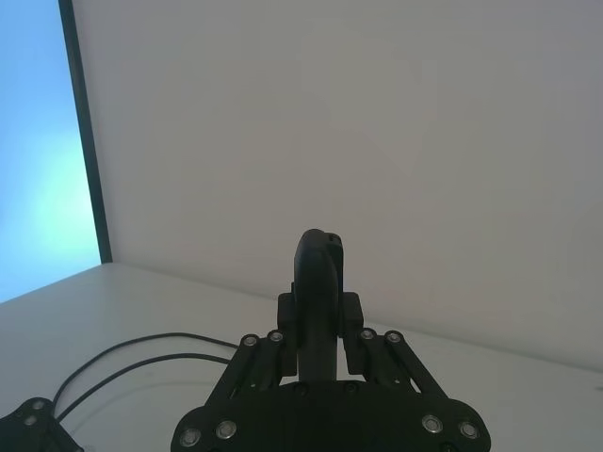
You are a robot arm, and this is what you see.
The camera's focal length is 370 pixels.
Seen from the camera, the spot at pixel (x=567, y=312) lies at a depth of 0.485 meters.
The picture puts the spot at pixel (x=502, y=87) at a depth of 0.439 meters.
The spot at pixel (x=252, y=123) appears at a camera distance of 0.589 meters.
